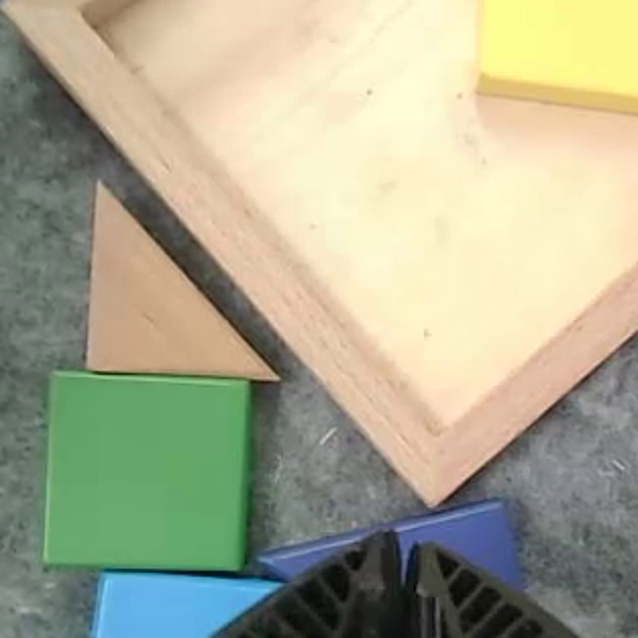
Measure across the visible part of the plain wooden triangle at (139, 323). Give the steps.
Actual size ≈ 2.6 cm
Edge pixels: (90, 369), (189, 279)
Size in pixels = √((189 − 90)² + (369 − 279)²) = 134 px
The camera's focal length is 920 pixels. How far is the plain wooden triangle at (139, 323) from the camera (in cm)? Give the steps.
Distance from the camera = focal length × actual size ÷ size in pixels = 920 × 2.6 ÷ 134 = 17.9 cm
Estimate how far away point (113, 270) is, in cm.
18.0
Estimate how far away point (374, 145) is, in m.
0.195
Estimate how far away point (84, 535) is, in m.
0.176
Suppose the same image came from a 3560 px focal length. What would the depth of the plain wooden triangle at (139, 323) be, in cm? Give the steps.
Distance from the camera = focal length × actual size ÷ size in pixels = 3560 × 2.6 ÷ 134 = 69.1 cm
